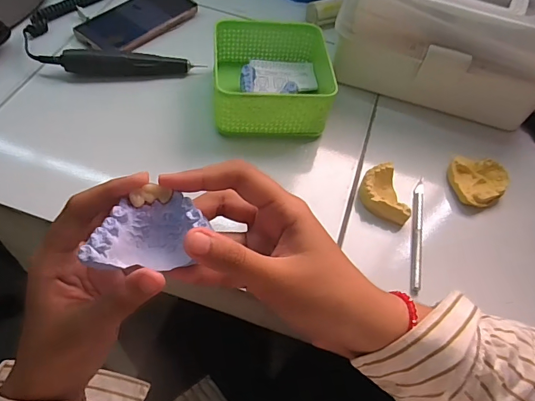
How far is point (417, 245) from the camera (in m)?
0.413
